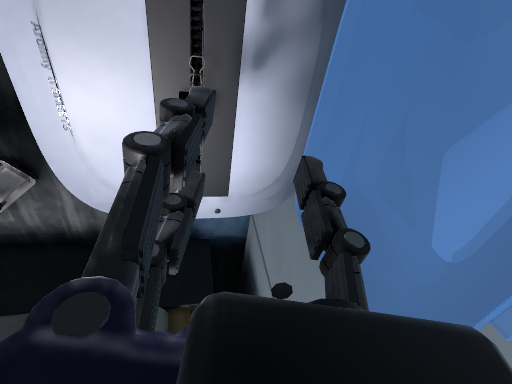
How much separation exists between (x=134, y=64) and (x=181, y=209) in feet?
0.525

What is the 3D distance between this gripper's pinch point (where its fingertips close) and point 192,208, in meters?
0.039

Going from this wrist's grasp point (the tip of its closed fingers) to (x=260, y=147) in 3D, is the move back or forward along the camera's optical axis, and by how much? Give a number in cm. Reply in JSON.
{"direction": "forward", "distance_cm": 15.1}

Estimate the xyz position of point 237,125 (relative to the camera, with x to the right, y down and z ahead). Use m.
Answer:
(-0.019, -0.070, 0.283)

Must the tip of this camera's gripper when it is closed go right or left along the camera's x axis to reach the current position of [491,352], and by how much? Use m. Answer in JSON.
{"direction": "right", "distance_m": 0.024}

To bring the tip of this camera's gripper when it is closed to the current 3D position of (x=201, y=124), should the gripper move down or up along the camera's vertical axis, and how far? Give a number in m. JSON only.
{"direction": "up", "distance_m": 0.020}

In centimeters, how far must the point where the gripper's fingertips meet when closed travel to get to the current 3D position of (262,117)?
14.7

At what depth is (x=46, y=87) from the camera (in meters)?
0.230

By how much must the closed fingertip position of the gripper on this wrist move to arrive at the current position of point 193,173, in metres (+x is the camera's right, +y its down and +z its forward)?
(-0.038, -0.003, 0.017)

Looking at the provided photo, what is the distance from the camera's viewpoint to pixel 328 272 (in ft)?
0.376

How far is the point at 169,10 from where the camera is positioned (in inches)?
8.33

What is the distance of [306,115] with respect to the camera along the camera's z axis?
290mm

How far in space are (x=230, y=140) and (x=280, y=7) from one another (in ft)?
0.418

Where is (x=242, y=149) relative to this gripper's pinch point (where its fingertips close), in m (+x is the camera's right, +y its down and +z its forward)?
(-0.013, -0.039, 0.148)

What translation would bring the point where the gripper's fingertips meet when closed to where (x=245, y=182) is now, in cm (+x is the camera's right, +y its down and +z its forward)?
(-1.1, -0.3, 17.7)

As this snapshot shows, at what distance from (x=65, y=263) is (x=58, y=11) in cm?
89.9

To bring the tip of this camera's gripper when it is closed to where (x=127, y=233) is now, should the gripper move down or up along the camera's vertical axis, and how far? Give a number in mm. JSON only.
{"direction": "down", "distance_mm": 18}

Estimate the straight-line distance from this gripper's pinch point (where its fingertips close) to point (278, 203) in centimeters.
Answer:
21.6

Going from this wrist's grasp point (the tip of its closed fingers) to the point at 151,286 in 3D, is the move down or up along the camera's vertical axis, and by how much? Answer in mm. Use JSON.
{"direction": "down", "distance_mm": 46}

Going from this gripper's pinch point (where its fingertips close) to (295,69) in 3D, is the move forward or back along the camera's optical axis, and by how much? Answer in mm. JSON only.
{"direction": "forward", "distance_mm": 105}
